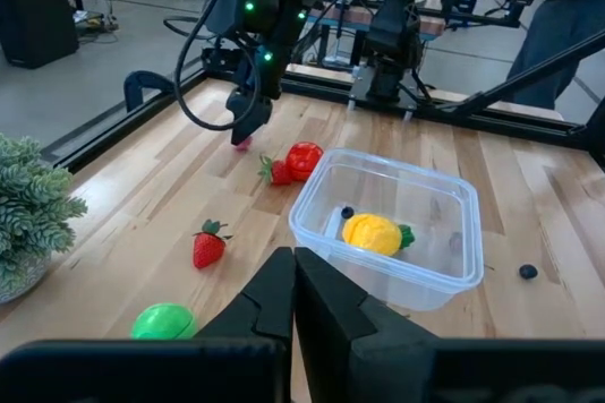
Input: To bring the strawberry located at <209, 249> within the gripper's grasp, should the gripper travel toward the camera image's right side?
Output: No.
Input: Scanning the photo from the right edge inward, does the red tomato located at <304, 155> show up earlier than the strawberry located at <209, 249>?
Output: Yes.
